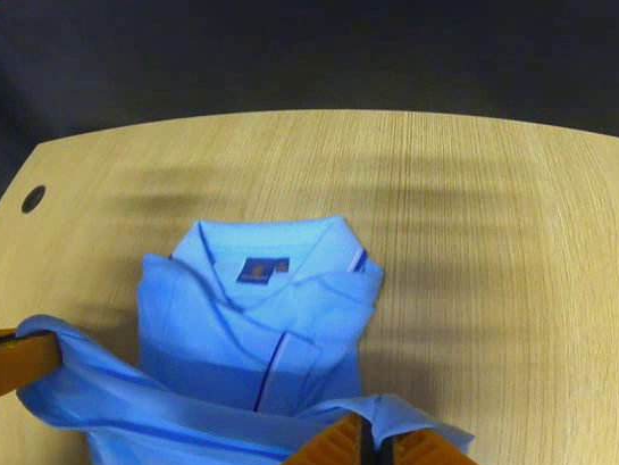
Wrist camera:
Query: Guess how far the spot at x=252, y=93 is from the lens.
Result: 40.0 centimetres
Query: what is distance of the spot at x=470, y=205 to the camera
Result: 30.7 centimetres
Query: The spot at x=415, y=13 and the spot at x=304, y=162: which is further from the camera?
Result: The spot at x=304, y=162
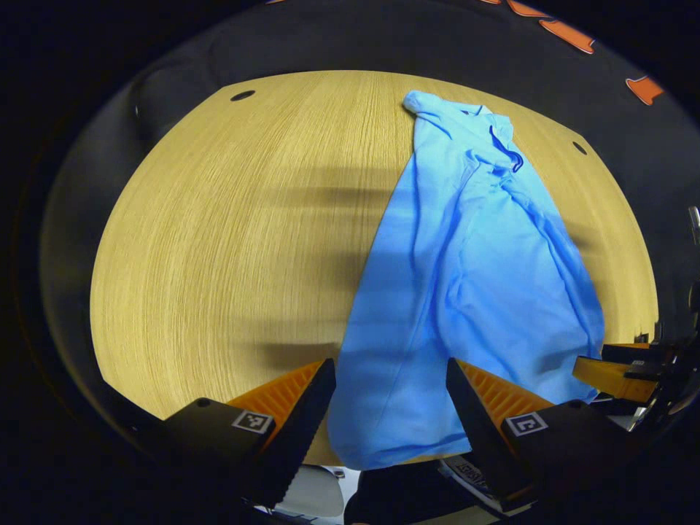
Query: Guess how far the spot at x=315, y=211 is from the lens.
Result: 22.6 centimetres
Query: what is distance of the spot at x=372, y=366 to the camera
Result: 16.9 centimetres
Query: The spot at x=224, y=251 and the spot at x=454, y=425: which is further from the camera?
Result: The spot at x=224, y=251
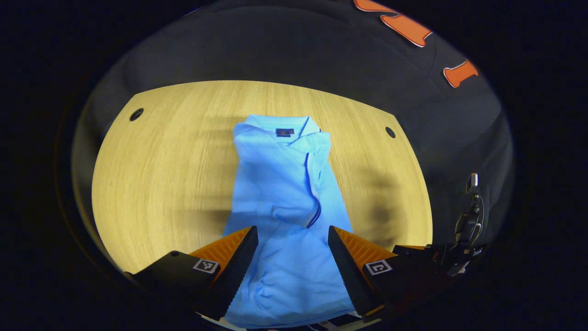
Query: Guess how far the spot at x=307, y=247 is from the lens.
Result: 21.7 centimetres
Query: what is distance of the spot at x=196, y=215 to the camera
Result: 19.5 centimetres
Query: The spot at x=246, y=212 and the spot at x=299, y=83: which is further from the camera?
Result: The spot at x=299, y=83
